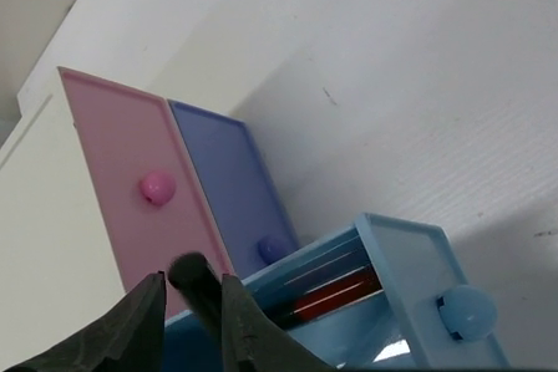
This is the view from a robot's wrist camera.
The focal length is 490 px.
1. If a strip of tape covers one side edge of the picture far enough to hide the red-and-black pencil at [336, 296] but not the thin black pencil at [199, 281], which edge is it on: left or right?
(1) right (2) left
1
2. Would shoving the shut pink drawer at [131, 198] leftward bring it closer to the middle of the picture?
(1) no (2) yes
1
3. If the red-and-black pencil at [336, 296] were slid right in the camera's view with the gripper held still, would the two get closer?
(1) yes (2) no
2
